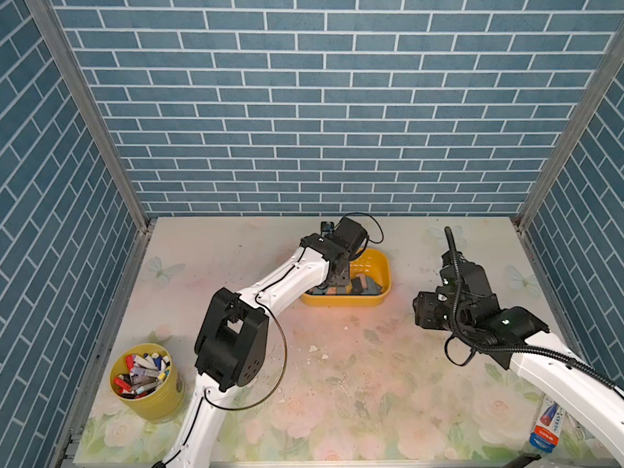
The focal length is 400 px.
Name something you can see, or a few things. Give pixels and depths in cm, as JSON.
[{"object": "yellow cup of pens", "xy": [142, 376], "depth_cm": 80.6}]
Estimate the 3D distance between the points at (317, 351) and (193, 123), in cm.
64.8
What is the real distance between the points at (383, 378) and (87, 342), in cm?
71.9
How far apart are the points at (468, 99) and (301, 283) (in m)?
0.650
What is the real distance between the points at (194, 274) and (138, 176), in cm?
32.9
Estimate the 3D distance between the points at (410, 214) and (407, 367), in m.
0.509
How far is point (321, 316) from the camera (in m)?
1.019
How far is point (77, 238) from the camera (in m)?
0.934
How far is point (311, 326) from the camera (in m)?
0.996
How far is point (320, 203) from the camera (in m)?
1.223
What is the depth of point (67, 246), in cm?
89.7
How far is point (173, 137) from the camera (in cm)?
104.3
